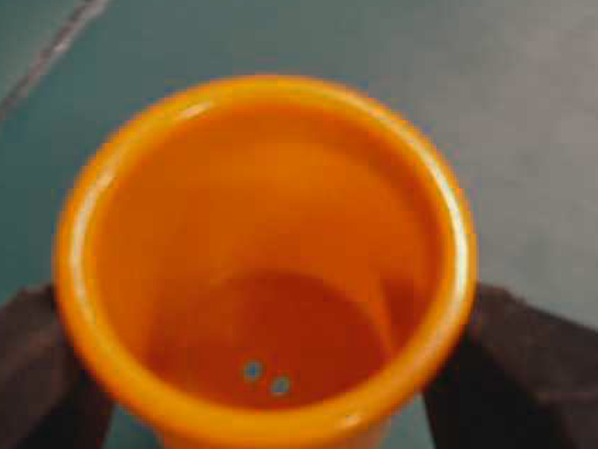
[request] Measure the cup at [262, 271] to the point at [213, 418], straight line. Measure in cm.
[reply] 5.7
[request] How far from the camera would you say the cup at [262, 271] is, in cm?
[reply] 15.7
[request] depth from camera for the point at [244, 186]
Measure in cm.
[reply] 14.0
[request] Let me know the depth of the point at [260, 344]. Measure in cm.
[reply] 16.0
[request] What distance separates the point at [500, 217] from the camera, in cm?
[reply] 19.6
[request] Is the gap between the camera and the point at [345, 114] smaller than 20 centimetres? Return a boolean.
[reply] true
